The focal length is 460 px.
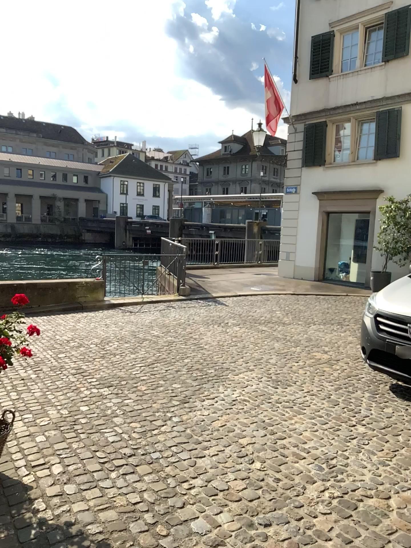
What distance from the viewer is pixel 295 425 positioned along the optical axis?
3512mm

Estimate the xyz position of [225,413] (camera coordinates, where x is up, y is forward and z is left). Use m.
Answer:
(-1.16, 3.75, -0.15)

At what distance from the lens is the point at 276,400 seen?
4039 millimetres

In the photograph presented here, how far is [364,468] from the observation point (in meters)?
2.90

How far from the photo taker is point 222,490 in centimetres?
262

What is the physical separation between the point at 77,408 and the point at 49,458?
0.90 m

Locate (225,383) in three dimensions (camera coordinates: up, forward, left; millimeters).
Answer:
(-1085, 4480, -180)

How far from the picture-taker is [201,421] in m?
3.58

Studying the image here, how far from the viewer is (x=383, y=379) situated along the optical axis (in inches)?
183

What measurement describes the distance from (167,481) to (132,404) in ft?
4.38

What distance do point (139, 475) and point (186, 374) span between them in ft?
6.58

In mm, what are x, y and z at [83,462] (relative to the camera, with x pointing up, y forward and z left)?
(-1214, 2922, 785)

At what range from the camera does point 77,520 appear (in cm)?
234

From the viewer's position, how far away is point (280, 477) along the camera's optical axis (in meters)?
2.76

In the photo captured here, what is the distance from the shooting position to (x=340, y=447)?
317 cm
